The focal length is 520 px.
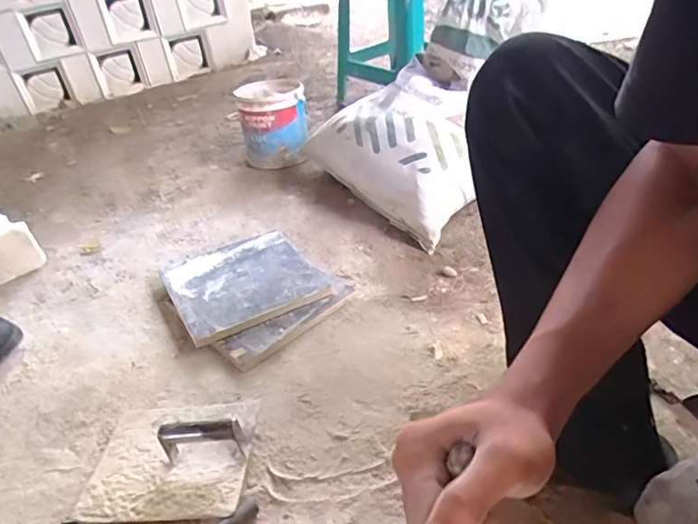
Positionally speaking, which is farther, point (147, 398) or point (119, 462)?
point (147, 398)

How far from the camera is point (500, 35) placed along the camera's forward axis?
1071 mm

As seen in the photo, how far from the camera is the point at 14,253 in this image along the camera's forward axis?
96.2 centimetres

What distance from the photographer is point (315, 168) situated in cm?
137.8

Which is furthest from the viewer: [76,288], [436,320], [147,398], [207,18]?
[207,18]

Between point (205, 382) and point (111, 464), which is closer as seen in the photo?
point (111, 464)

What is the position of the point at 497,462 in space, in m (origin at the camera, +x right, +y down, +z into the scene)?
(0.071, 0.096, 0.249)

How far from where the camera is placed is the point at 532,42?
497 millimetres

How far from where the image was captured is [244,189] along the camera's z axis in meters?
1.290

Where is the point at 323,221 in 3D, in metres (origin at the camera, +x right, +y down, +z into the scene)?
(-0.056, -0.088, 1.117)

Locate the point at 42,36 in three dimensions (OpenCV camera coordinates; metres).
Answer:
(-1.011, -0.741, 1.685)

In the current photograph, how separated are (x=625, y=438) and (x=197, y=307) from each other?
2.093ft

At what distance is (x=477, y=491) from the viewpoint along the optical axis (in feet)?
0.791

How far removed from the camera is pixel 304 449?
0.677 meters

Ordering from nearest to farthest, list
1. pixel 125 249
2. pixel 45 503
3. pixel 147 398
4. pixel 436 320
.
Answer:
pixel 45 503
pixel 147 398
pixel 436 320
pixel 125 249

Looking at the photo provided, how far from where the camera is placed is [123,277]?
992mm

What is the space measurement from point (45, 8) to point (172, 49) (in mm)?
523

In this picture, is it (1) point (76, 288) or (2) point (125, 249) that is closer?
(1) point (76, 288)

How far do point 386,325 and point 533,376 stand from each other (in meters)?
0.551

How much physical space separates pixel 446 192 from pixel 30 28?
1504 millimetres

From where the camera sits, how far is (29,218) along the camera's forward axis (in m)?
1.193

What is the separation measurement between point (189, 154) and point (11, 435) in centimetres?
93.2

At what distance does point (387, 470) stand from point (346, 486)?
54 millimetres
